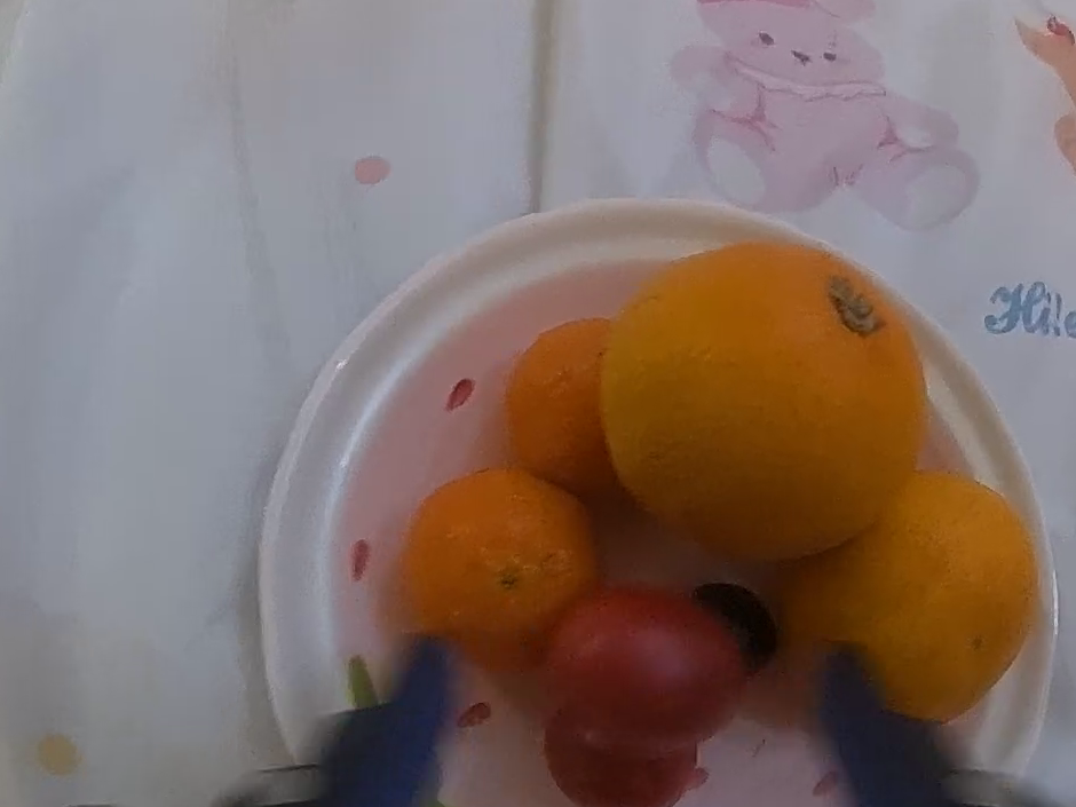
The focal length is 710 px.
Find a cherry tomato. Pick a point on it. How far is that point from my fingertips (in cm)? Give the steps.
Where the fingertips would meet: pixel (634, 655), depth ~ 13.1 cm
Cherry tomato: pixel (645, 664), depth ~ 11.6 cm
Forward = object depth - fingertip depth = 11.6 - 13.1 = -1.5 cm
Right of the fingertips ~ 0.2 cm
Down from the fingertips ~ -0.2 cm
Straight-line distance = sqrt(forward**2 + right**2 + down**2) = sqrt((-1.5)**2 + 0.2**2 + (-0.2)**2) = 1.5 cm
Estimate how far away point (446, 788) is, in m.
0.144
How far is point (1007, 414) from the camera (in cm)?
19.9
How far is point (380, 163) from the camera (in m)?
0.179
